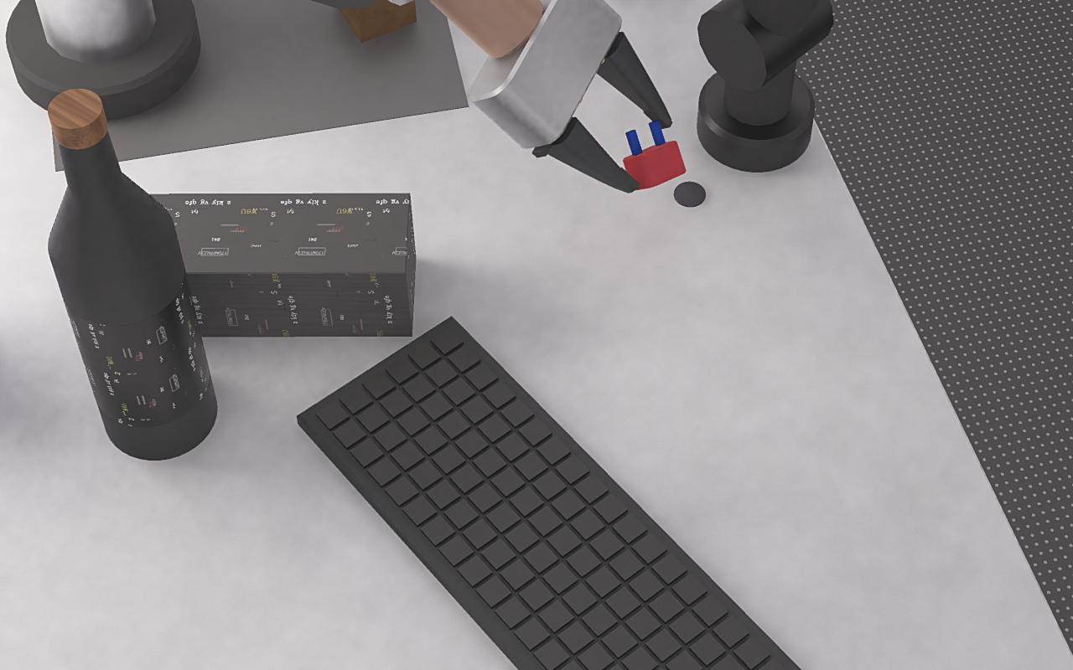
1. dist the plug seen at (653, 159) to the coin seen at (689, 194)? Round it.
0.1 metres
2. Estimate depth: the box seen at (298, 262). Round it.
1.4 metres
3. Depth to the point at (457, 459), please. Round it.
1.3 metres
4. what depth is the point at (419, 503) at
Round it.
1.3 metres
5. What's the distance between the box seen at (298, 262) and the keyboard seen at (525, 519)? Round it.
0.2 metres
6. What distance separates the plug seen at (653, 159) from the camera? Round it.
1.4 metres
